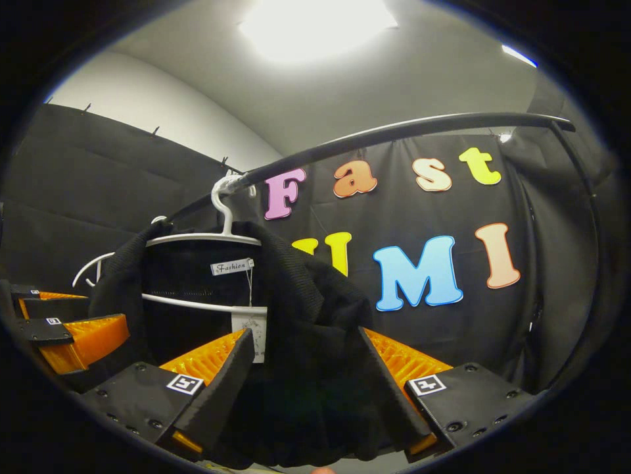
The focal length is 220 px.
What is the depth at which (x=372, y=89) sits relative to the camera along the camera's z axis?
1.70 meters

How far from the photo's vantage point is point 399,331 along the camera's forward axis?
66.6cm

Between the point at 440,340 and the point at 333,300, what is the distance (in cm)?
64.3

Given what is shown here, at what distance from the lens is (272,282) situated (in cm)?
23.4

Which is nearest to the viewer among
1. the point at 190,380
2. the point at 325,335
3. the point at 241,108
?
the point at 190,380

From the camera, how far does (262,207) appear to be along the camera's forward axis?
119.8 cm

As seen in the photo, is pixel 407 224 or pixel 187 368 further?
pixel 407 224

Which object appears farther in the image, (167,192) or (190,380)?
(167,192)

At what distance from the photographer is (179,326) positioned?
0.21 meters

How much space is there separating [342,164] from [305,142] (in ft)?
6.13

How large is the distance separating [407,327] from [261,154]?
2.75 metres

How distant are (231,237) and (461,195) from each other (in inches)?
37.48

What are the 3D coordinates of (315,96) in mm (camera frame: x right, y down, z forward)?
(22, -1768, 1844)

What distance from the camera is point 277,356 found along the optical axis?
215mm

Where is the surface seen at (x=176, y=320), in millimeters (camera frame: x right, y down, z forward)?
(-178, 121, 207)

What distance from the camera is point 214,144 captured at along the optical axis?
6.336 ft

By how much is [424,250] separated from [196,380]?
0.85 meters

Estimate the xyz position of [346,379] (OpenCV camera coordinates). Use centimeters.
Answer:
(4.1, 20.5, 20.9)

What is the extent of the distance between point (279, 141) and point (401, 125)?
2.98m

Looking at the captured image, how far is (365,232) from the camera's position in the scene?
91.4 cm

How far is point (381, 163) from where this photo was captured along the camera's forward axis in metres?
1.05

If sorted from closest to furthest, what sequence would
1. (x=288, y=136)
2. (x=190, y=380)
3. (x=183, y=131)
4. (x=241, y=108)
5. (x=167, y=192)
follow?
1. (x=190, y=380)
2. (x=167, y=192)
3. (x=183, y=131)
4. (x=241, y=108)
5. (x=288, y=136)

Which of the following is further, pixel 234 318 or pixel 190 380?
pixel 234 318
